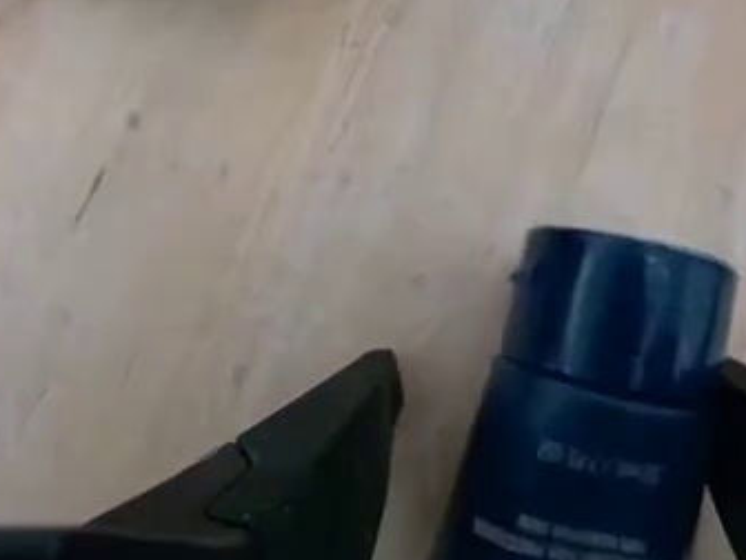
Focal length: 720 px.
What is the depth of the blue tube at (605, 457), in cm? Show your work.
Physical span ≈ 2.8 cm
Opposite edges: (470, 436), (705, 474)
Apparent span = √((705 - 470)² + (474 - 436)²) = 238 px
Depth = focal length · physical span / apparent span = 720 · 2.8 / 238 = 8.5 cm
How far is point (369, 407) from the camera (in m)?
0.088
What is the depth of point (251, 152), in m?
0.105
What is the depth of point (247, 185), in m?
0.104
